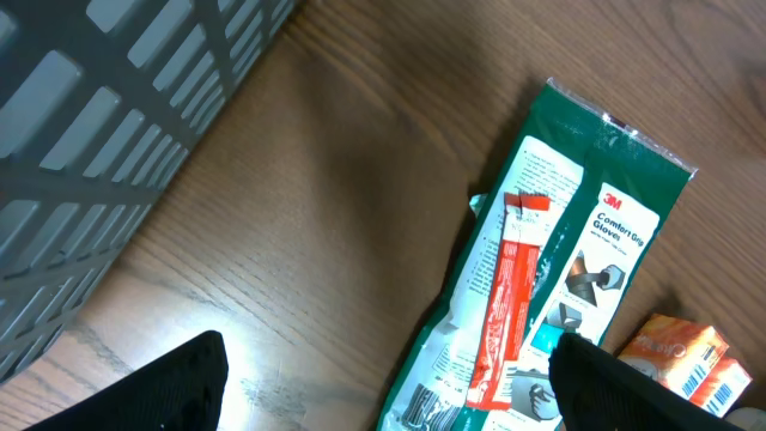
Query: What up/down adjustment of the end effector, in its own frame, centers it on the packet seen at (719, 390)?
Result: down by 6.7 inches
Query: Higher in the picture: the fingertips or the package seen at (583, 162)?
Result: the package seen at (583, 162)
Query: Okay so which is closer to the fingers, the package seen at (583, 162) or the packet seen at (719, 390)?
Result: the package
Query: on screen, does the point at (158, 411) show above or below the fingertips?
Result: below
